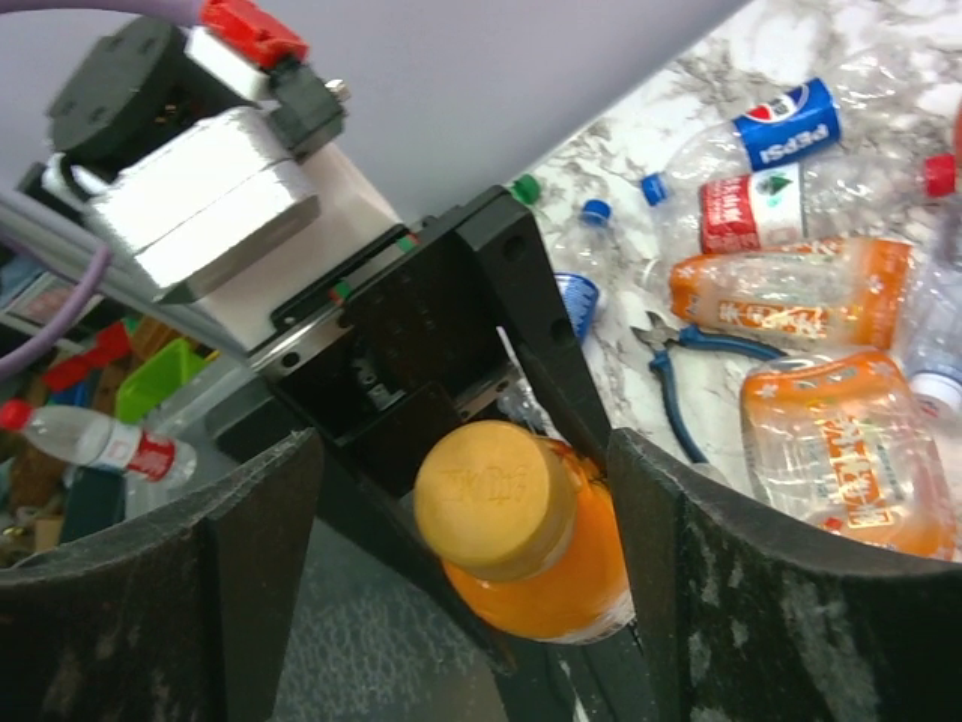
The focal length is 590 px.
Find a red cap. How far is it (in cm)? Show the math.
Pixel: (940, 166)
Opposite edges: (940, 155), (940, 196)
Size in the image = 196 - 155 = 41 px
Physical size ≈ 3.0 cm
Depth = focal length * physical size / size in the image = 590 * 3.0 / 41 = 43.2 cm
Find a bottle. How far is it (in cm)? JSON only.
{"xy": [513, 510], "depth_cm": 14.5}
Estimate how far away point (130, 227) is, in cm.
11.7
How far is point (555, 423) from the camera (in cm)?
21.1
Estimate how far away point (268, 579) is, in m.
0.113
